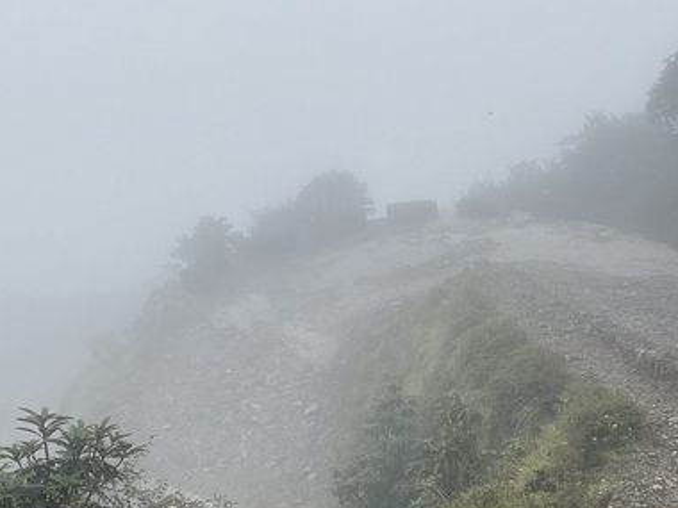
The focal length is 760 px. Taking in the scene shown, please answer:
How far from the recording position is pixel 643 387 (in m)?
15.8

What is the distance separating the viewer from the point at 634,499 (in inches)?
408

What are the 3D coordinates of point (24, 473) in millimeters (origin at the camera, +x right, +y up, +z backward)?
(-3754, -2665, -9250)

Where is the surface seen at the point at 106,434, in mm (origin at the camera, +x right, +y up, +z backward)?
(-2970, -2350, -9875)

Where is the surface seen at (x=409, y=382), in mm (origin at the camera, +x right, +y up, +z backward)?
(2696, -4877, -28041)

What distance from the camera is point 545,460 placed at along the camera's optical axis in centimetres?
1254

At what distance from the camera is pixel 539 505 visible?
10.0 meters

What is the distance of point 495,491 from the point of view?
10.6 metres

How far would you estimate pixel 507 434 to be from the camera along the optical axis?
17390 millimetres

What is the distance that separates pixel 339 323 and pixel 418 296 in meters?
5.63

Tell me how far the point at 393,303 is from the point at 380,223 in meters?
21.2

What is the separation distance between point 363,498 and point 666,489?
9.84 m

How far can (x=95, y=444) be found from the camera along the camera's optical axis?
9.71 meters

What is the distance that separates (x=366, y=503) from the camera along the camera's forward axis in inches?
739

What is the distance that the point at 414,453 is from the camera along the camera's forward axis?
61.2ft
